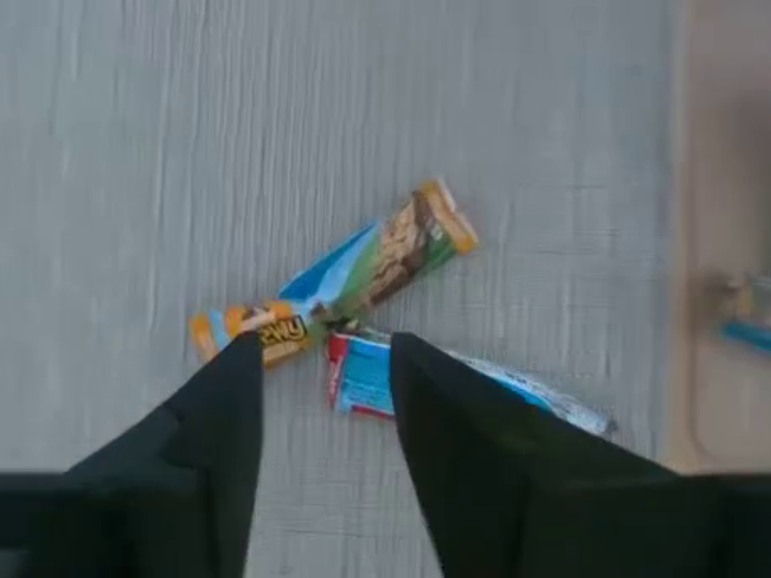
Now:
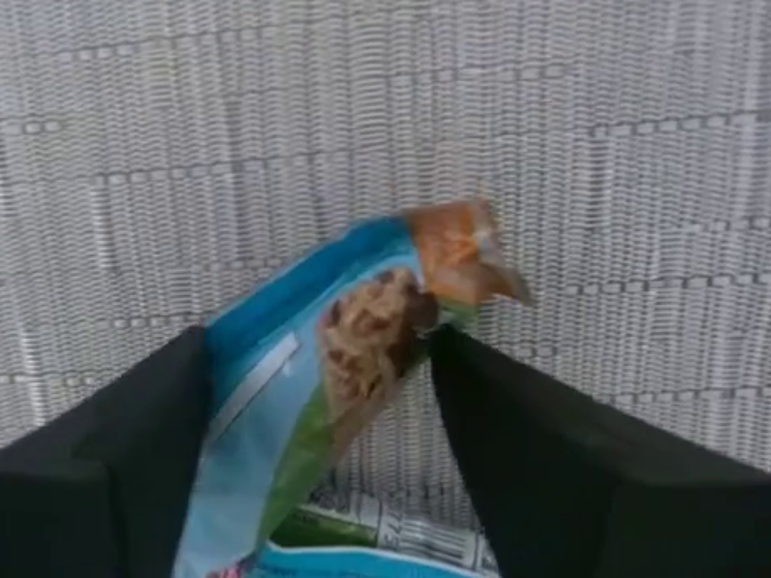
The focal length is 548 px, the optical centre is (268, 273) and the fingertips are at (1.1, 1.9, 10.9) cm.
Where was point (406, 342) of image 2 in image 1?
[414, 257]
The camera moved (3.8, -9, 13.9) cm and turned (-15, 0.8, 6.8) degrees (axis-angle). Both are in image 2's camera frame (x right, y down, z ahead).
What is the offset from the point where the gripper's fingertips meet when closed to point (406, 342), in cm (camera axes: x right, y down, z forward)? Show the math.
Same point in image 1: (414, 257)
Lens distortion: small
With the camera's turn undone = (414, 257) rotated by (15, -0.8, -6.8) degrees = (401, 92)
Parallax in y = 92 - 342 = -250 px
Pixels from centre = 92 - 273 = -181 px
Depth = (focal length · move down - pixels from centre · move ahead) / parallax = (548 · (-9) - (-181) · 13.9) / (-250) = (-4932 - (-2515.9)) / (-250) = -2416.1 / (-250) = 9.7 cm
Right of the camera = (x - centre x) · depth / focal length = (406 - 268) · 9.7 / 548 = 2.4 cm
Down from the camera = (y - centre y) · depth / focal length = (342 - 273) · 9.7 / 548 = 1.2 cm
Offset = (right, down, depth) - fingertips = (2.4, 1.2, 9.7) - (1.1, 1.9, 10.9) = (1.3, -0.7, -1.2) cm
Between the fingers? maybe
